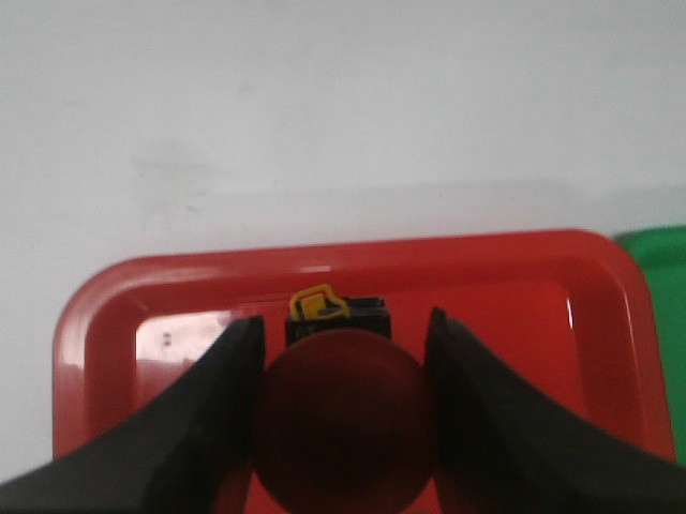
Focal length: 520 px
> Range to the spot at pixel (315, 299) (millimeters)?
It's 135mm away.
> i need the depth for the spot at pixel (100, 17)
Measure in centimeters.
It's about 26.7cm away.
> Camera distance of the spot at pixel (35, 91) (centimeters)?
About 25.7cm.
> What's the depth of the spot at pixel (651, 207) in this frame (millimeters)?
Close to 295mm.
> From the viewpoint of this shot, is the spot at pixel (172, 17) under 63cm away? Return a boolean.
True
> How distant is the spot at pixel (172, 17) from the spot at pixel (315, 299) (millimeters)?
approx 205mm
